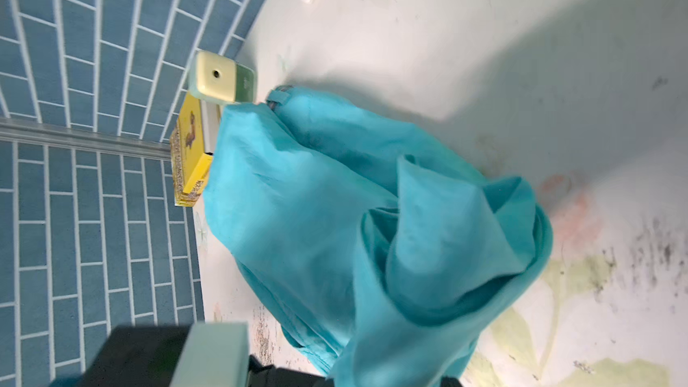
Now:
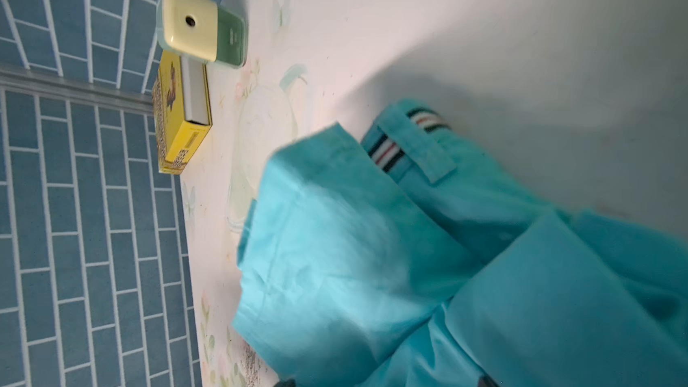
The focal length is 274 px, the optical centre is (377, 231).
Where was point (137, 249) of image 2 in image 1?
[153, 276]
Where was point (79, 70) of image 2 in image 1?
[111, 126]
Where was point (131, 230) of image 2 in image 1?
[148, 259]
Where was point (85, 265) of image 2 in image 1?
[108, 291]
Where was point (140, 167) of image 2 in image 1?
[157, 204]
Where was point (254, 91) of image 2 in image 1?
hidden
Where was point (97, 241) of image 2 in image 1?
[119, 270]
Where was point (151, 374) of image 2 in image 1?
out of view
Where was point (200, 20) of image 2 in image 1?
[223, 73]
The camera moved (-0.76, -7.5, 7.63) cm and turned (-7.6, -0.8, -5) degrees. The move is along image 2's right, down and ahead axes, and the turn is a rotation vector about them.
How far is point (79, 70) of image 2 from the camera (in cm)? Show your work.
Match in image 1: (111, 126)
Lens distortion: small, but non-square pixels can throw off triangulation
Depth ≈ 54.0 cm
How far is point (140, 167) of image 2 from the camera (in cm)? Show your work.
Match in image 1: (157, 204)
Lens distortion: small
With the camera's turn undone = (157, 204) rotated by (7.6, 0.8, 5) degrees = (162, 148)
Disparity in x = 162 - 140 = 22 px
Pixels from centre = 162 - 377 = -215 px
Depth = (focal length × move right - pixels from centre × move ahead) / disparity = (274 × (-0.76) - (-215) × 7.63) / 22 = (-208.24 - (-1640.45)) / 22 = 1432.21 / 22 = 65.1 cm
